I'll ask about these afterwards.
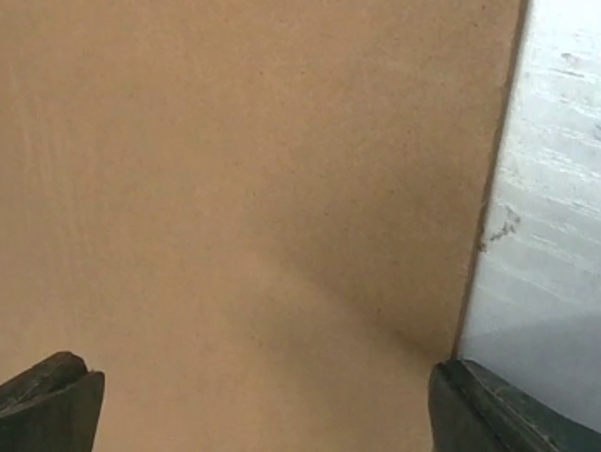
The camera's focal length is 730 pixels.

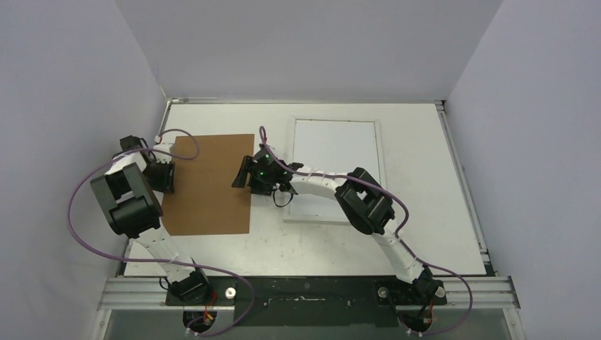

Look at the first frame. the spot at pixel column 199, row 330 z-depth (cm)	20.6
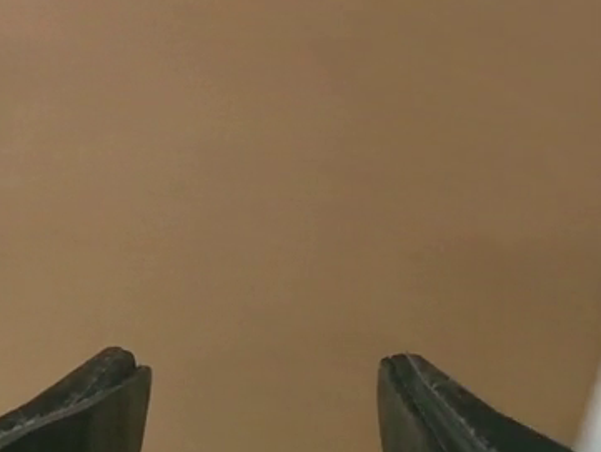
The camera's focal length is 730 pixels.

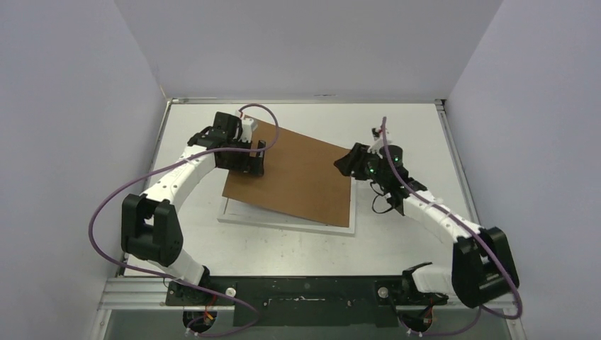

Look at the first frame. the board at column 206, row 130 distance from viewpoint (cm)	18.3
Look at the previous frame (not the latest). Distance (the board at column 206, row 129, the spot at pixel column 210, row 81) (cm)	1.9
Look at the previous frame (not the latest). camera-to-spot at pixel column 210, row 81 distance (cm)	28.1
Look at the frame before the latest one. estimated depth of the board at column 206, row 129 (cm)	27.8
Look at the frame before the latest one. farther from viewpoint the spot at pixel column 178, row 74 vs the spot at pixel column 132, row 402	spot at pixel column 178, row 74
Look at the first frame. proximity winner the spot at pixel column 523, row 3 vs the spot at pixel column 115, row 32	spot at pixel column 523, row 3
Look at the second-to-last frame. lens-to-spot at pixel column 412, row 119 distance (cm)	26.4
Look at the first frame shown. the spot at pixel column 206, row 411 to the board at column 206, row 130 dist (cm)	8.5
